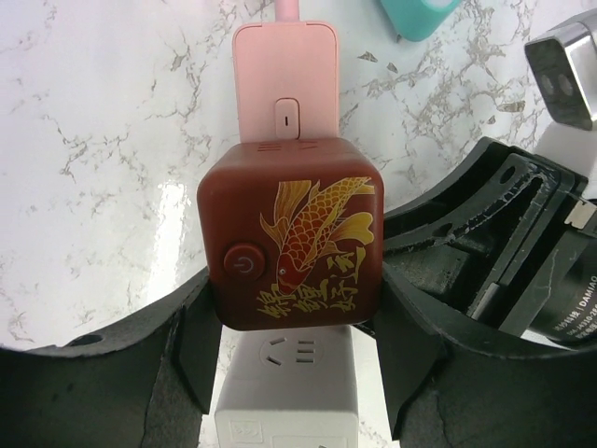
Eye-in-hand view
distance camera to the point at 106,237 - 237 mm
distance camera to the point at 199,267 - 250 mm
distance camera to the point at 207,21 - 238 mm
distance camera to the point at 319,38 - 142 mm
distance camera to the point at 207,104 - 243 mm
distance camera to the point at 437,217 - 188 mm
